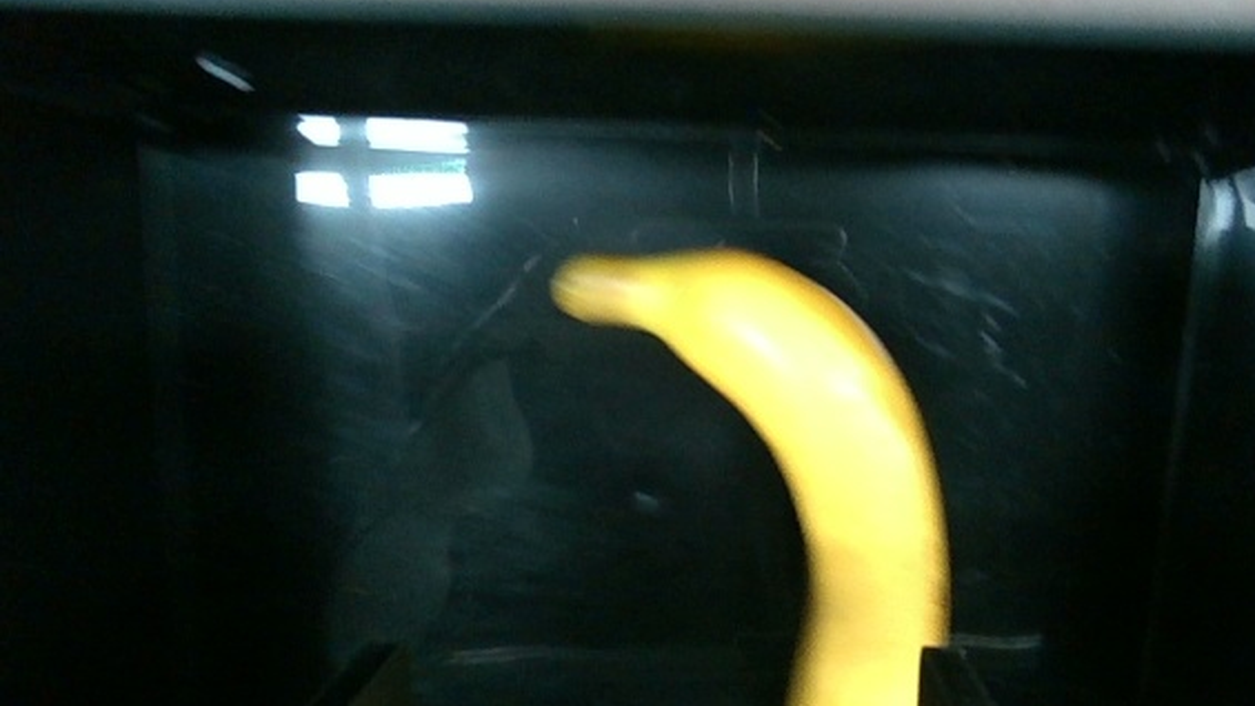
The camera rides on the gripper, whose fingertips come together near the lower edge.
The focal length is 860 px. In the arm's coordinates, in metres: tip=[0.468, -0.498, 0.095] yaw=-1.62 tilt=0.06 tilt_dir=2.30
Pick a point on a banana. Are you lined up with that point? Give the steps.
Banana: at (767, 336)
Spot straight below the gripper: (698, 533)
Offset right in the image ≈ 0.021 m
Offset up in the image ≈ 0.062 m
Image right, in the arm's axes = (cos(yaw), sin(yaw)) = (cos(-1.62), sin(-1.62)) = (-0.049, -0.999)
Image up, in the arm's axes = (-sin(yaw), cos(yaw)) = (0.999, -0.049)
Move = offset right × image right + offset up × image up = 0.021 × (-0.049, -0.999) + 0.062 × (0.999, -0.049) = (0.061, -0.024) m
Goal = tip + move = (0.468, -0.498) + (0.061, -0.024) = (0.529, -0.522) m
Distance to move = √(0.061² + (-0.024)²) = 0.066 m
Lined up (within 0.02 m)? 0.066 ≥ 0.02, so no
